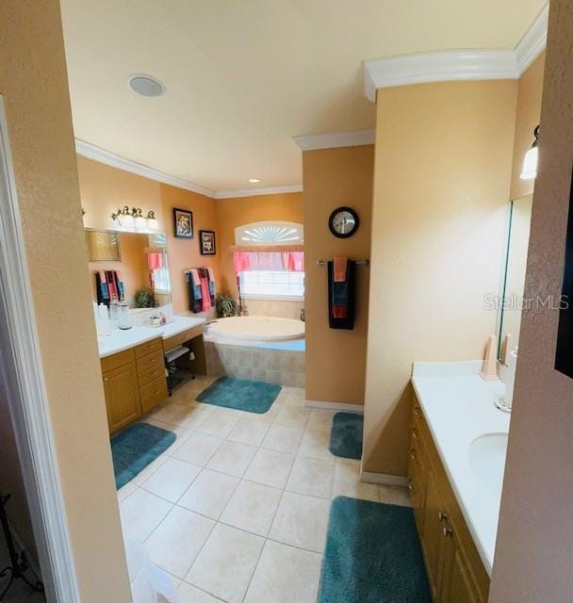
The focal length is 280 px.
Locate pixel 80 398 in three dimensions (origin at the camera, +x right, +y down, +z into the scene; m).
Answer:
(-0.60, 0.28, 0.81)

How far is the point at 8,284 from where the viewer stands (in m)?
0.63

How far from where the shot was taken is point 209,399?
3143 millimetres

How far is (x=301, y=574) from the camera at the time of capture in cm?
145

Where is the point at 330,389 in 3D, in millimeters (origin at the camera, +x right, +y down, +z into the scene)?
(462, 929, 2914)

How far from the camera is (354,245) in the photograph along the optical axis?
2.63m

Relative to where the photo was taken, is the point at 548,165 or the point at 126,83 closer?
the point at 548,165

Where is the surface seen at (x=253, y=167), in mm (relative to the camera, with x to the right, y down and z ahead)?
(-394, -1581, 3252)

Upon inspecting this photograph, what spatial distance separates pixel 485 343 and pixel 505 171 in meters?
1.00

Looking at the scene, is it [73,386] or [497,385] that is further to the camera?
[497,385]

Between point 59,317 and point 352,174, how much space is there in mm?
2465

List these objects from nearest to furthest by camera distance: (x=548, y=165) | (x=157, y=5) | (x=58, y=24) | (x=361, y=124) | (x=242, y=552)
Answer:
(x=548, y=165) < (x=58, y=24) < (x=157, y=5) < (x=242, y=552) < (x=361, y=124)

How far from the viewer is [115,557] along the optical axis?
0.96 metres

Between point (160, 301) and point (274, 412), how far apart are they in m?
2.02

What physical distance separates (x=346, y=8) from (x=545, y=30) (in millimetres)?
897

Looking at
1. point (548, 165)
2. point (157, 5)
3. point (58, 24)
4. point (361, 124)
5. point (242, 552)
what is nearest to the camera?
point (548, 165)

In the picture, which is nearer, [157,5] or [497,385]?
[157,5]

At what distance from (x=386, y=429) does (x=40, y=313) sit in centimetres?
199

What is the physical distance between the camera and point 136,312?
10.7ft

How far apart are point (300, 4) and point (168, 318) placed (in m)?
3.28

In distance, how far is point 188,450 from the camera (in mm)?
2371

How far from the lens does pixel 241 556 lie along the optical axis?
60.7 inches

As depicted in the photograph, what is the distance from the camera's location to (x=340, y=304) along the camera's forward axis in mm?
2602
